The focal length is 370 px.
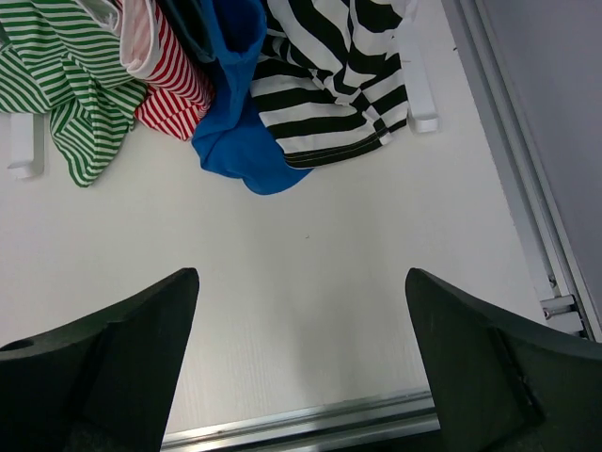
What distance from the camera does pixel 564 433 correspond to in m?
0.063

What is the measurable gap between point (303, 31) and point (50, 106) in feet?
1.145

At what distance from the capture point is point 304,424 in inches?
15.61

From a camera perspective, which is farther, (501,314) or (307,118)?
(307,118)

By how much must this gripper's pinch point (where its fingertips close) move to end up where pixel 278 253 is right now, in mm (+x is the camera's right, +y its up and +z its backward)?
(-29, -9, -290)

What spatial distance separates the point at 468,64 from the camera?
488mm

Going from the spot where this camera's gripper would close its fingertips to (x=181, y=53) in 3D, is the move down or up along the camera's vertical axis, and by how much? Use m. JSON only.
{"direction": "up", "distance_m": 0.172}

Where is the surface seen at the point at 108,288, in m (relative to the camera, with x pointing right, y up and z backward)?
(-0.237, -0.071, -0.442)

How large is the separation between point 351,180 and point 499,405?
38.6 centimetres

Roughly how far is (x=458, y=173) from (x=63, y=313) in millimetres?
506

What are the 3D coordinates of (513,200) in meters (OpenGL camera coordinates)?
(0.256, 0.037, -0.448)

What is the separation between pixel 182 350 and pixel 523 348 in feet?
0.349

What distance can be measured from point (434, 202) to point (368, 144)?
105mm

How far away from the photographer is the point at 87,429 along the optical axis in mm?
75

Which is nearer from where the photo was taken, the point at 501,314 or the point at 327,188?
the point at 501,314

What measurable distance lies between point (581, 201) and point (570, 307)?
12.3cm

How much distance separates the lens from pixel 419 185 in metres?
0.446

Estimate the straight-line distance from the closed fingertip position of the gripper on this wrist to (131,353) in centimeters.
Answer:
7.1

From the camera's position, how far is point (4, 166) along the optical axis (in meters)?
0.484

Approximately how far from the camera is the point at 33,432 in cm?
6.3

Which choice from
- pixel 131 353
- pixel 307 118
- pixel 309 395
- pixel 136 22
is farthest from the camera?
pixel 307 118

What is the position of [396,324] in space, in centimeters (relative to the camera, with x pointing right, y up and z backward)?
(10.3, -10.6, -41.5)

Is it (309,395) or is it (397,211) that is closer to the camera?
(309,395)

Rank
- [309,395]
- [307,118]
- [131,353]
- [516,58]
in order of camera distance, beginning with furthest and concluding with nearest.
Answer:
1. [516,58]
2. [307,118]
3. [309,395]
4. [131,353]

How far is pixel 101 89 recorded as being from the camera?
447 millimetres

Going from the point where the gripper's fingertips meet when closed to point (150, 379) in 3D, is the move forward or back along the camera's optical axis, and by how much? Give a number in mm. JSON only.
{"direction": "back", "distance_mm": 44}

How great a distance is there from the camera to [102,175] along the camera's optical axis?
47.3cm
